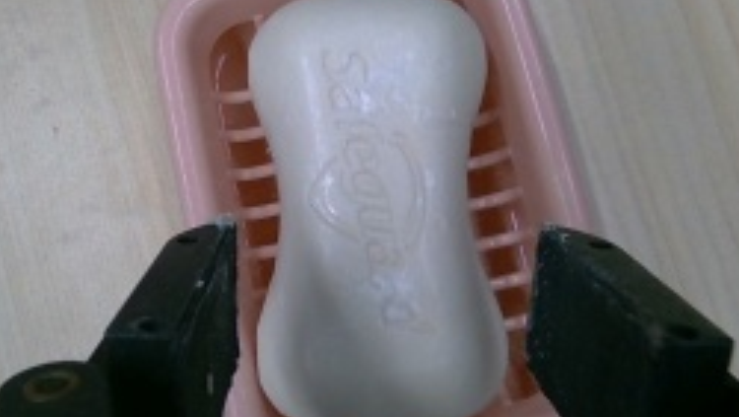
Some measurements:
- range to point (669, 39): 18 cm
- range to point (566, 211): 14 cm
- range to point (359, 167): 12 cm
- range to point (625, 45): 18 cm
- range to point (471, 350): 12 cm
- range to point (554, 107): 14 cm
- camera depth of point (16, 341): 16 cm
